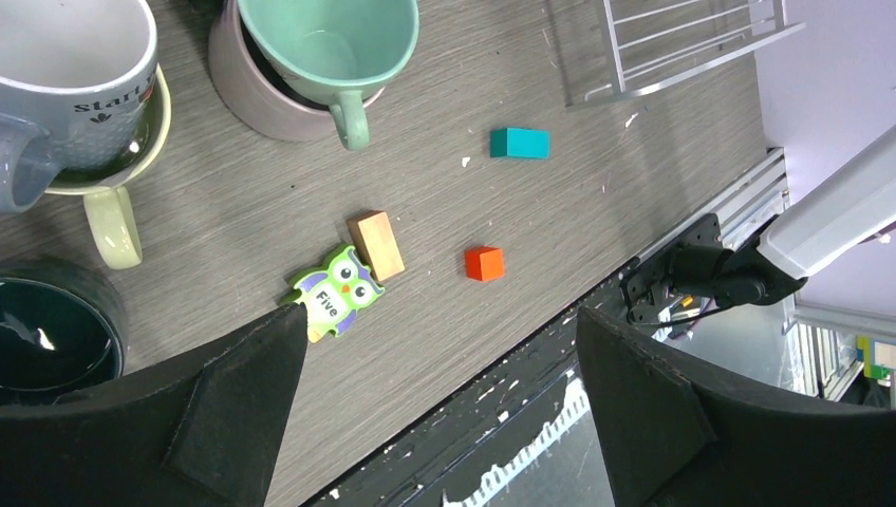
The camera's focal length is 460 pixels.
Prompt: Camera-frame coordinates of the dark green mug (x right, y down, z forward), in inches?
Response: (-9.0, 1.5, 10.6)

